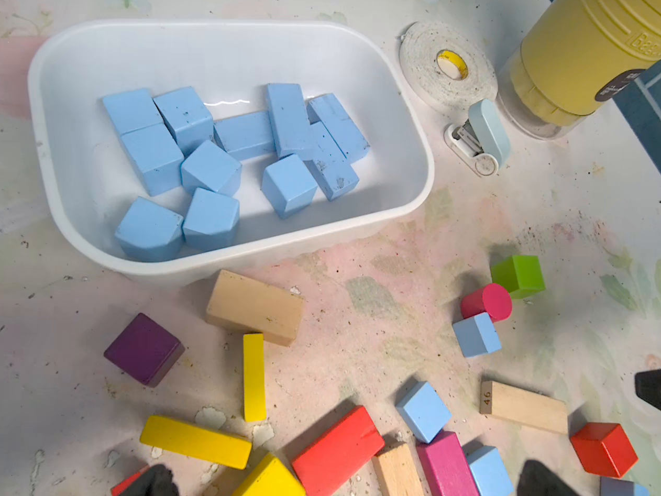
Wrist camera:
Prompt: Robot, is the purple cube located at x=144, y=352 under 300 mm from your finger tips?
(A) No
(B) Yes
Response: B

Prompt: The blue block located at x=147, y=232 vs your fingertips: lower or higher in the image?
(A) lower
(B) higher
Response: B

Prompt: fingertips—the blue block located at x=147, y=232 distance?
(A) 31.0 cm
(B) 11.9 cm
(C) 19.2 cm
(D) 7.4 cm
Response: C

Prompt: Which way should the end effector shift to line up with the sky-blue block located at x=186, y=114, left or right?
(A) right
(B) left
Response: B

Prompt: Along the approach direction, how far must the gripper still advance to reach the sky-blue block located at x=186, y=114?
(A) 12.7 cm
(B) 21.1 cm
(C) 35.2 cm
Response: B

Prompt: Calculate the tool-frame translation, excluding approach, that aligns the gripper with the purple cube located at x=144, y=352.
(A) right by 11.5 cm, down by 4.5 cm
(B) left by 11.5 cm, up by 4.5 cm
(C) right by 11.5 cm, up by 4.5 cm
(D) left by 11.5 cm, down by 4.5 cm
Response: D

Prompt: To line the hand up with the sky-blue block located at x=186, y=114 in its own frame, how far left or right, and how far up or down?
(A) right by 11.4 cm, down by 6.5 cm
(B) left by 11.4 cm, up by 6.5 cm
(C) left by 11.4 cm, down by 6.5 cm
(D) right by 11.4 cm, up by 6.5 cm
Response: B

